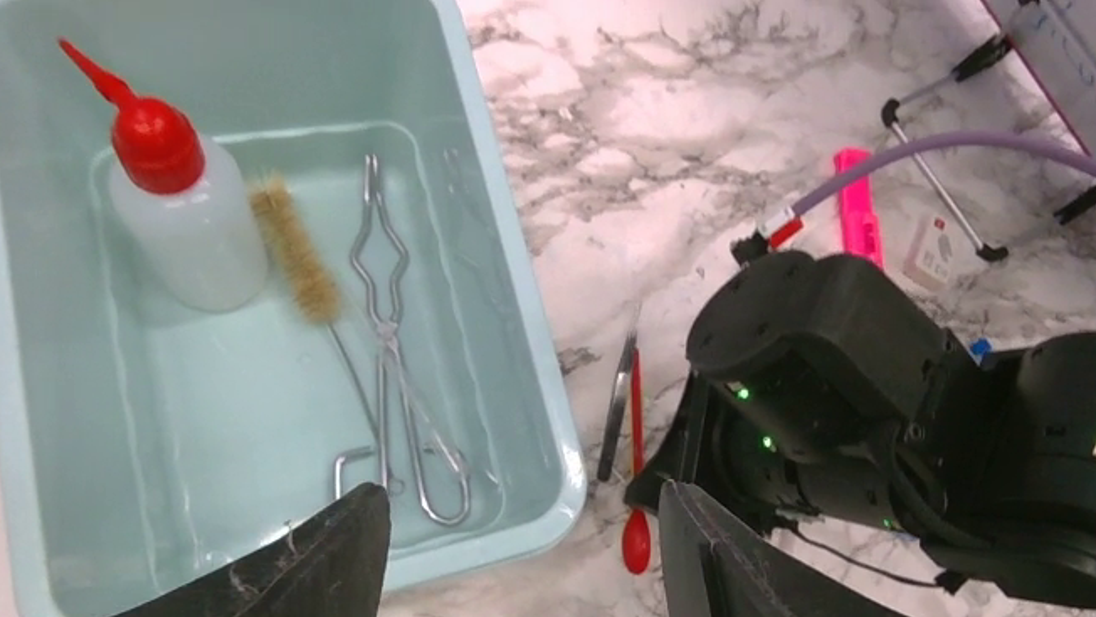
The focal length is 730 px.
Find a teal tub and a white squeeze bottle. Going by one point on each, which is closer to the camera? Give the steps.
Teal tub: at (182, 414), depth ≈ 40.9 cm
White squeeze bottle: at (177, 180), depth ≈ 32.1 cm
Depths: 32.1 < 40.9
Closer to the camera: white squeeze bottle
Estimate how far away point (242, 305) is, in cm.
43.3
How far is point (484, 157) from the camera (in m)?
0.337
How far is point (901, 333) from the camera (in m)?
0.243
